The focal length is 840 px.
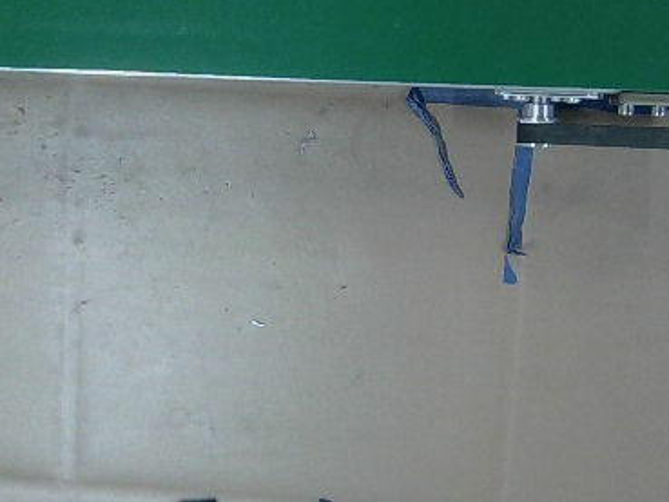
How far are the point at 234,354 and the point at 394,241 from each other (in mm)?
111

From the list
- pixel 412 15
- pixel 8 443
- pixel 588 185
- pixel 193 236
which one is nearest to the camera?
pixel 412 15

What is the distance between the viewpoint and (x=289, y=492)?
0.49 metres

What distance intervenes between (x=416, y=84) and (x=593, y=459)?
0.24 metres

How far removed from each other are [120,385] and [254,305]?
91 millimetres

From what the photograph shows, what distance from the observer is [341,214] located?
466 millimetres

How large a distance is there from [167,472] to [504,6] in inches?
12.59

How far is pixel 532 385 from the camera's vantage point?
467mm

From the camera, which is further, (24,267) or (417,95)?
(24,267)

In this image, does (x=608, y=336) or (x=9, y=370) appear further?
(x=9, y=370)

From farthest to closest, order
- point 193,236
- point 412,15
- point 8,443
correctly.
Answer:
1. point 8,443
2. point 193,236
3. point 412,15

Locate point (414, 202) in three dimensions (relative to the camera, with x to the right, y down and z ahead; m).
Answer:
(0.044, -0.027, 0.460)

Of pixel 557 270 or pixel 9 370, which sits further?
pixel 9 370

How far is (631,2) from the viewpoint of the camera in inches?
14.41

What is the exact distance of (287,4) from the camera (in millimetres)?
385

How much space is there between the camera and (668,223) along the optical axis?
44.4cm

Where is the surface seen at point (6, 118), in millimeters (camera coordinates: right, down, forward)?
(-180, -74, 481)

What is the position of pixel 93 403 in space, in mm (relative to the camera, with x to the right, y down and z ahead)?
(-137, 86, 500)

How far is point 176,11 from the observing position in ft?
1.29

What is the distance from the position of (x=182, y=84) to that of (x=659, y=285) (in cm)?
28.3

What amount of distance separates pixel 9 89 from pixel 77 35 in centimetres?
9.8

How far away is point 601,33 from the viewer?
370 millimetres

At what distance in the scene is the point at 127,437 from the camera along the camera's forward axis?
0.50 metres
